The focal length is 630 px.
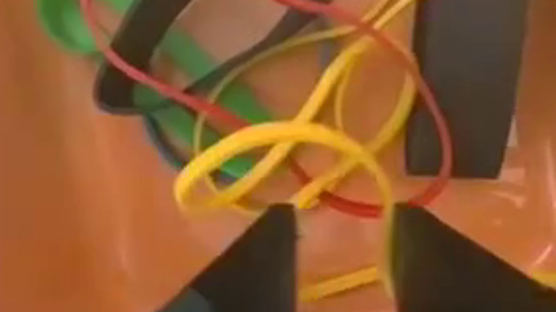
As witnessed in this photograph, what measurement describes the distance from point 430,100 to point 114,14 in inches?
2.95

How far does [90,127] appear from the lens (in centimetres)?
15.8

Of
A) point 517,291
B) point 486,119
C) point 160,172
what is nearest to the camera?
point 517,291

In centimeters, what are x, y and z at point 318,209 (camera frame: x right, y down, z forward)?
(1.0, 1.2, 15.0)

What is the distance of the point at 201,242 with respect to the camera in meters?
0.158

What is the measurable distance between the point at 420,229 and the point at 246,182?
0.170 feet

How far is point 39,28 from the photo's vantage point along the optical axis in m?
0.151

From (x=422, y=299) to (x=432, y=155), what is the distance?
0.056m

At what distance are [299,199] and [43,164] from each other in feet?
0.199

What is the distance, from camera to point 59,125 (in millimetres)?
155

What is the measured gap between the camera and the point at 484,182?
0.146 m

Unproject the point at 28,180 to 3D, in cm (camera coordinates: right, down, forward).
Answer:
(-5.7, 0.5, 14.5)

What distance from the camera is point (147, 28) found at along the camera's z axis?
0.132 metres

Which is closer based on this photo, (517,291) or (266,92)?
(517,291)

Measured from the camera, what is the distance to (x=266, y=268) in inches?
3.04

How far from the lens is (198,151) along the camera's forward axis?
0.497ft

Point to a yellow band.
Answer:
(309, 133)

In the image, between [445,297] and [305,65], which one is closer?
[445,297]

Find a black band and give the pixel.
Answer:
(225, 4)
